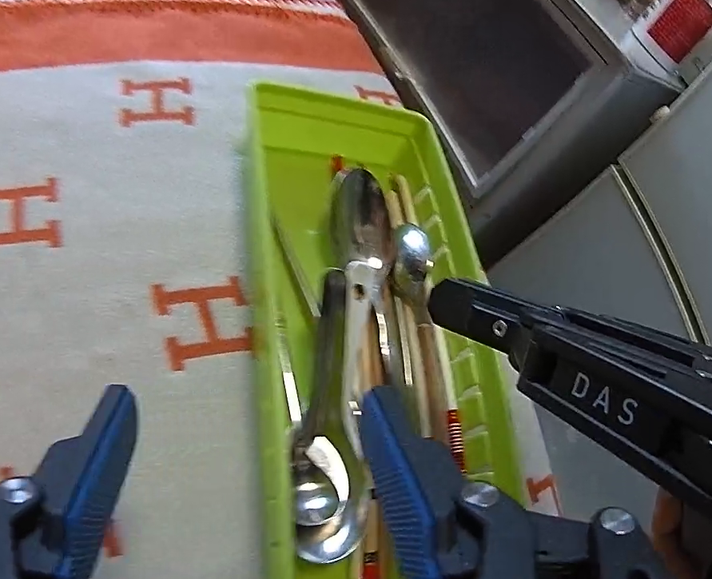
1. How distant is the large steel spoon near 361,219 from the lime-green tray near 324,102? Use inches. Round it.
Approx. 3 in.
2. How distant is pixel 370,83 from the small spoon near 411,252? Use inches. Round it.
Approx. 7 in.
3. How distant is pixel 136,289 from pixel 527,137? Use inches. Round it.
Approx. 22 in.
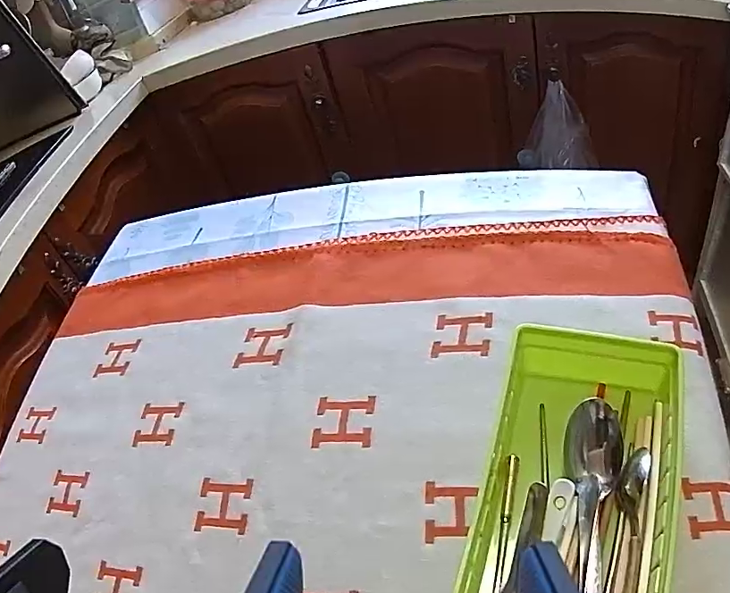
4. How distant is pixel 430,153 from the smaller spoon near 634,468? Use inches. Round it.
Approx. 33 in.
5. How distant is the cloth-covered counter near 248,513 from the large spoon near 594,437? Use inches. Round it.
Approx. 10 in.
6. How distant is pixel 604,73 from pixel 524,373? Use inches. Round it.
Approx. 29 in.
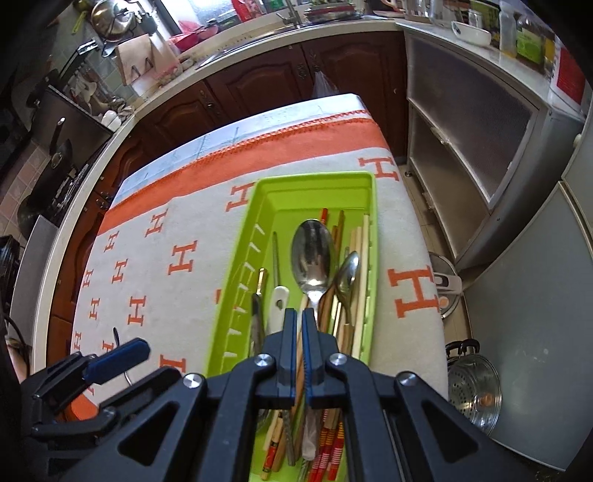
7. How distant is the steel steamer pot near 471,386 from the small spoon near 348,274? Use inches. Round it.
Approx. 24 in.
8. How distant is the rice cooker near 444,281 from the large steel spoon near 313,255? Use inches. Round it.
Approx. 24 in.
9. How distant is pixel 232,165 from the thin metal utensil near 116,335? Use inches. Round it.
Approx. 13 in.
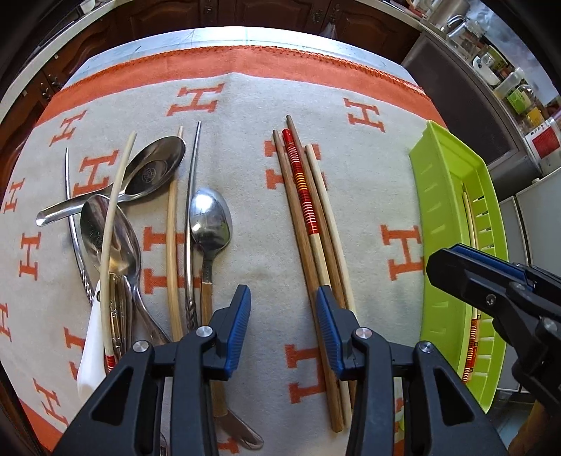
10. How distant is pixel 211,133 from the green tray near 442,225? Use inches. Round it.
Approx. 8 in.
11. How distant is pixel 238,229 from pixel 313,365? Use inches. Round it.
Approx. 4 in.
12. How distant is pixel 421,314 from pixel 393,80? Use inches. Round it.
Approx. 13 in.
